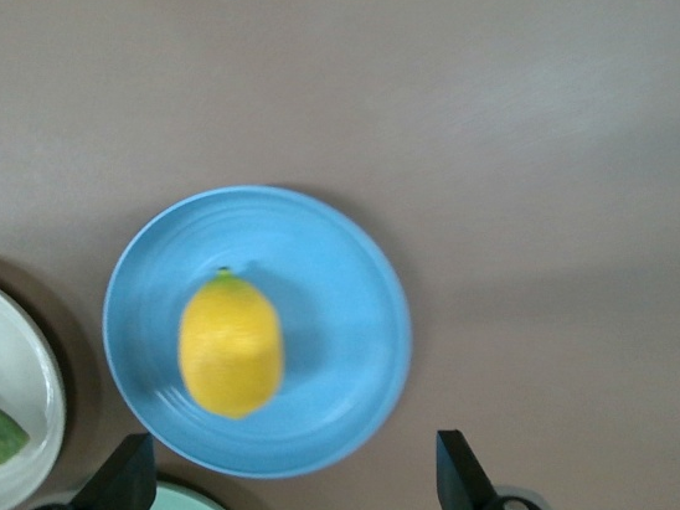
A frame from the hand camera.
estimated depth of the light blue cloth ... no light blue cloth in view
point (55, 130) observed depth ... 31 cm
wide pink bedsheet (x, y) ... wide pink bedsheet not found
